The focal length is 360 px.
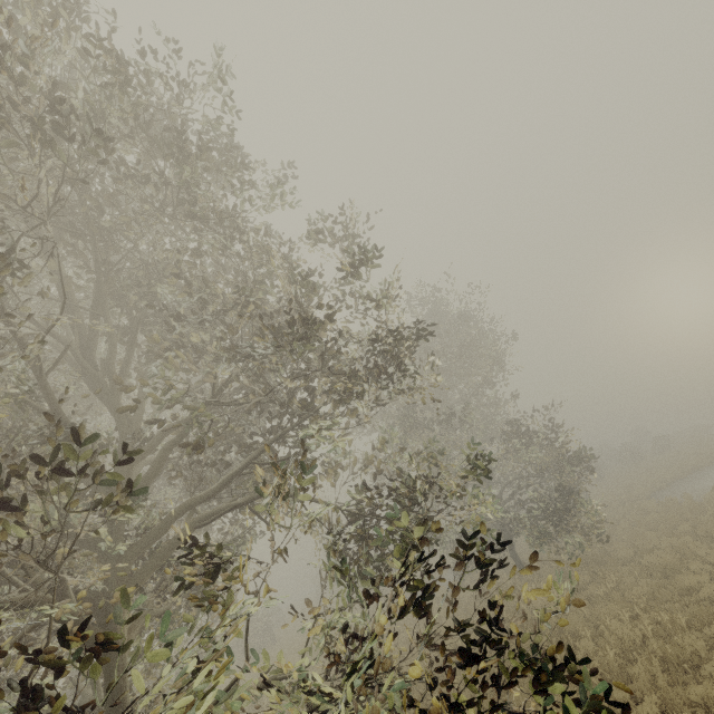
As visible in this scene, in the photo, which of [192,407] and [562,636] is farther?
[562,636]

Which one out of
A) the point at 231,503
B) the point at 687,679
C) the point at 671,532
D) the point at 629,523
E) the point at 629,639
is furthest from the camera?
the point at 629,523

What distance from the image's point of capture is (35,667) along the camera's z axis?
2672 millimetres

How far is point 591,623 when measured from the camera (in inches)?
440

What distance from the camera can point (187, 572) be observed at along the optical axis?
12.6ft

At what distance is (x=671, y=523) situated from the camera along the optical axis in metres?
15.6

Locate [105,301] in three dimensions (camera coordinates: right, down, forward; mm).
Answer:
(-5216, -1145, 7402)

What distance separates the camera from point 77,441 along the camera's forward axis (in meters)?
3.41

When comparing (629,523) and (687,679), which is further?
(629,523)

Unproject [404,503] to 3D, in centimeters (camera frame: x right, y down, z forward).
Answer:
(109, 336, 818)

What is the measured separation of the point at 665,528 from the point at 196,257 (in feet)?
65.3

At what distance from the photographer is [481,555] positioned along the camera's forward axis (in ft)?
14.3

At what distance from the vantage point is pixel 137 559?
6223 mm

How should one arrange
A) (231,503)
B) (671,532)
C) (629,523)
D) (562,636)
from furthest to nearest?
(629,523)
(671,532)
(562,636)
(231,503)

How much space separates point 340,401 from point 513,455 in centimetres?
1198

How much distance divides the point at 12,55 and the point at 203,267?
3559mm

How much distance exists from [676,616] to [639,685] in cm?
240

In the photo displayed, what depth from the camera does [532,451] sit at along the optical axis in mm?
16281

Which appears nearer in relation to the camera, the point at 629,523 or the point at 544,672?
the point at 544,672

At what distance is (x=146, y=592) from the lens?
6375 millimetres

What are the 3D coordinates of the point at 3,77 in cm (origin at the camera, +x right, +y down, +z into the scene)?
(-536, -424, 542)
